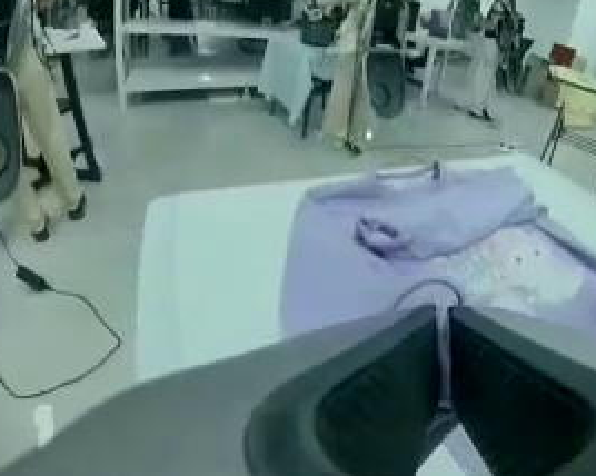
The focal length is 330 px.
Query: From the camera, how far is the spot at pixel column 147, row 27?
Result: The depth is 2462 mm.
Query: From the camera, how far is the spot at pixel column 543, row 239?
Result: The depth is 421 mm.
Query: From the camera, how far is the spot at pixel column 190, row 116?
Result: The depth is 2704 mm.
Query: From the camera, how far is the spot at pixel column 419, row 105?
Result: The depth is 3245 mm.
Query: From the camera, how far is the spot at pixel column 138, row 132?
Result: The depth is 2456 mm.
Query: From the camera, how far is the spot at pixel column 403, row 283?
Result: The depth is 381 mm.
